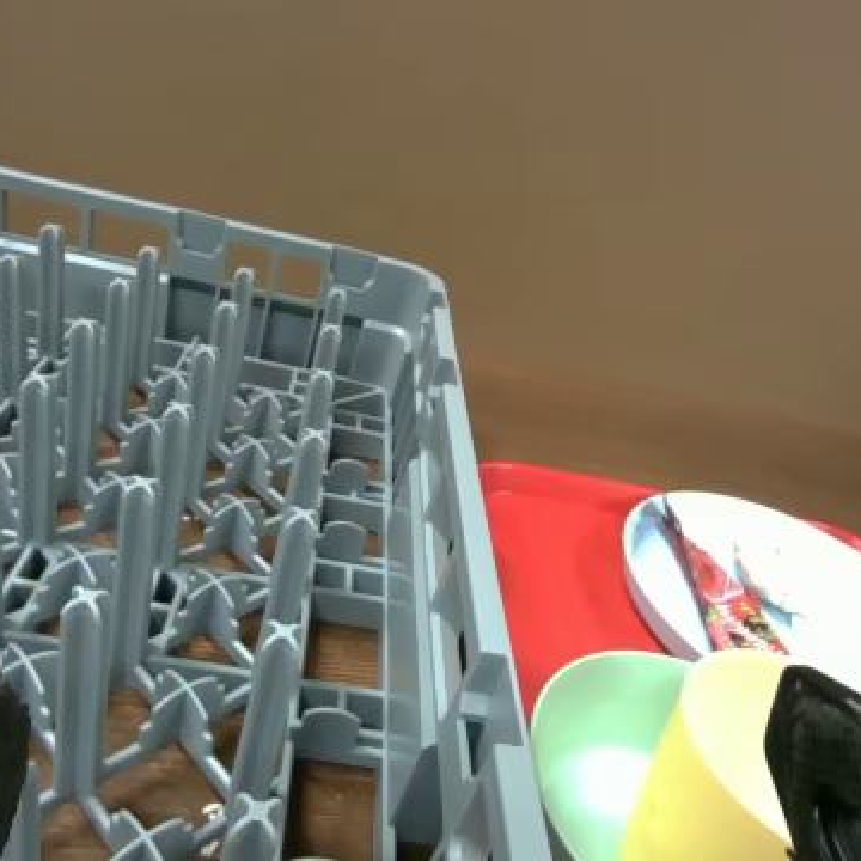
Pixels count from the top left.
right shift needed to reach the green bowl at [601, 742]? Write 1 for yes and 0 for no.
1
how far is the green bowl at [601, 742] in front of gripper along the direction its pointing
Roughly 14.8 centimetres.
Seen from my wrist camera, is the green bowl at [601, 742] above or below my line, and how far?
I'd say 17.0 centimetres down.
